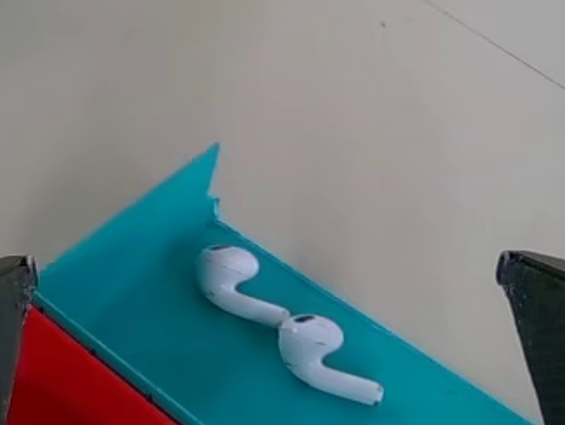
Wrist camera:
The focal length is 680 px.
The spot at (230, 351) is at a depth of 7.2 inches.
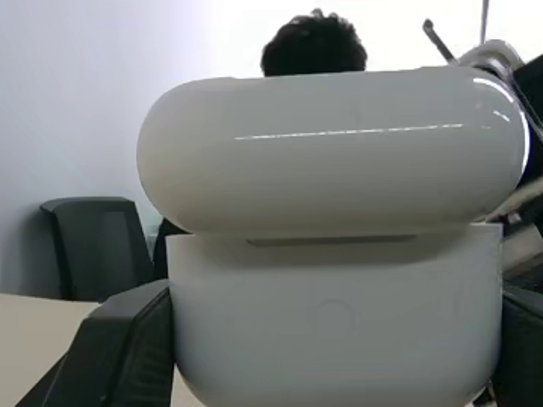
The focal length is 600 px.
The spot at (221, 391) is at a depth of 3.5 inches.
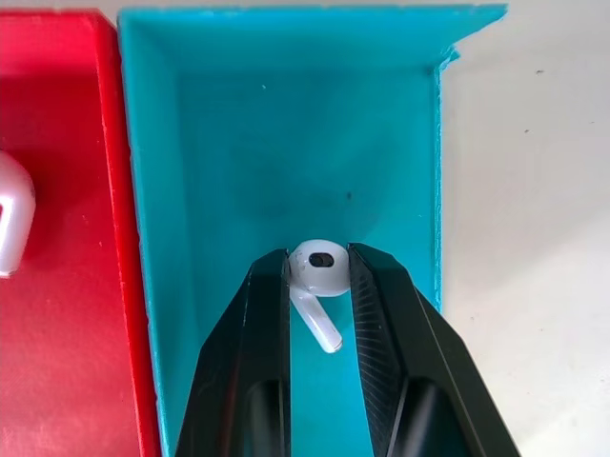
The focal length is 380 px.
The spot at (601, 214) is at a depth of 4.8 inches.
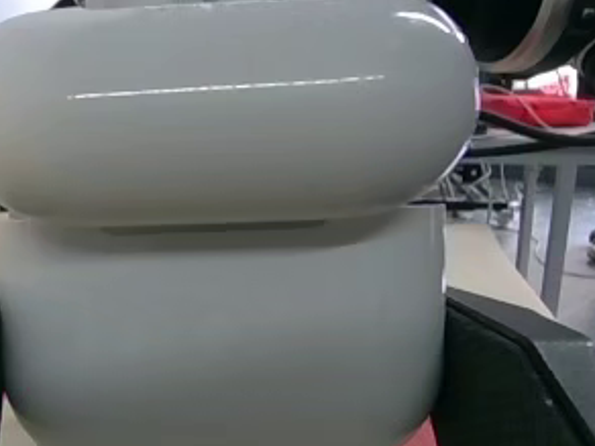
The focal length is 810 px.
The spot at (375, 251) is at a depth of 3.4 inches.
